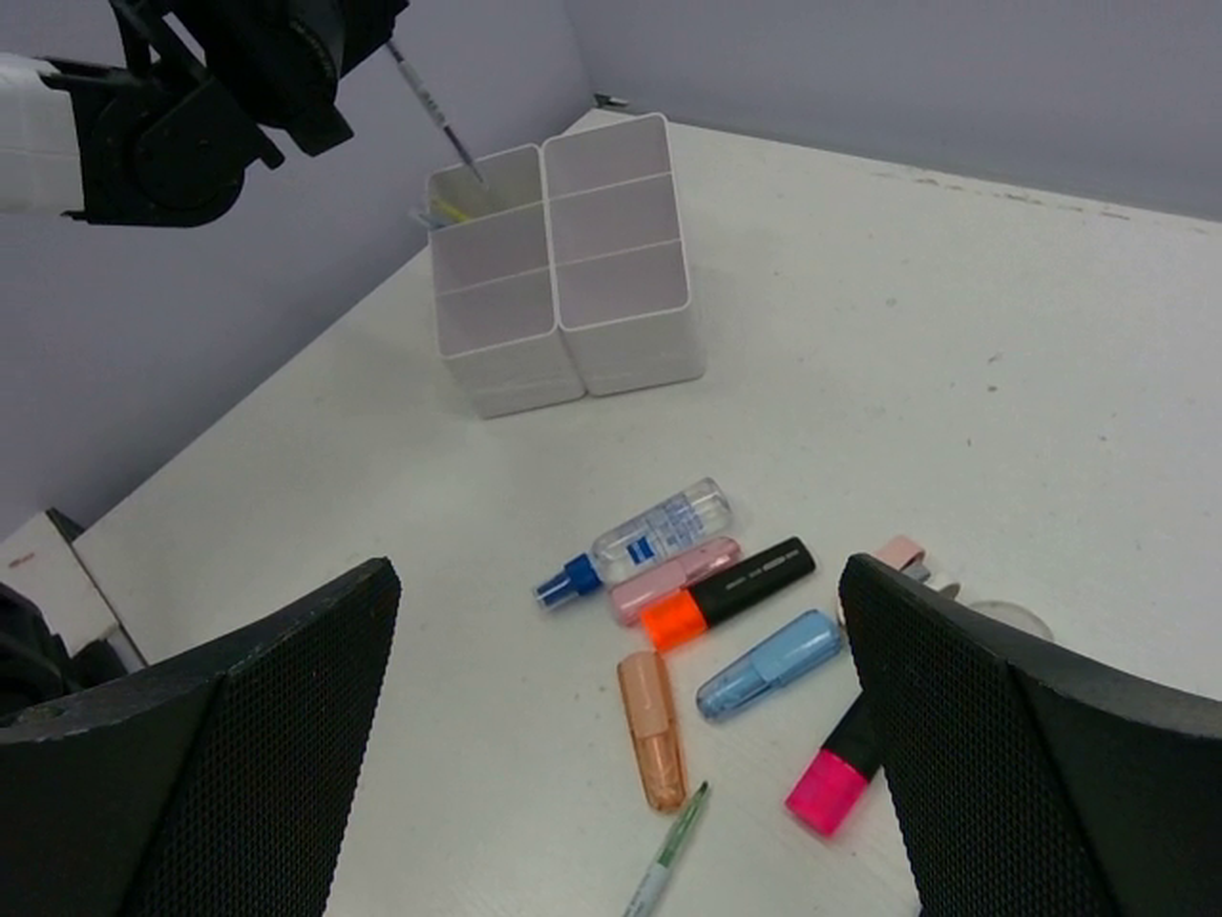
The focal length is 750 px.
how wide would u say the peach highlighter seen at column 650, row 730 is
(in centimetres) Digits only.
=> 2.5
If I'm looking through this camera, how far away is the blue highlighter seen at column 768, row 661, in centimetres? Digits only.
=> 39.9
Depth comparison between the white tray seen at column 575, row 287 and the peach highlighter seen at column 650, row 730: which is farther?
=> white tray
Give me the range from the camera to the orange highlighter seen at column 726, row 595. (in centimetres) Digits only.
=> 42.8
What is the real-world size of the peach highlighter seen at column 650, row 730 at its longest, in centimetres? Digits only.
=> 8.3
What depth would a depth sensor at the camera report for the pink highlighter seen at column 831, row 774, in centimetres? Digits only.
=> 35.3
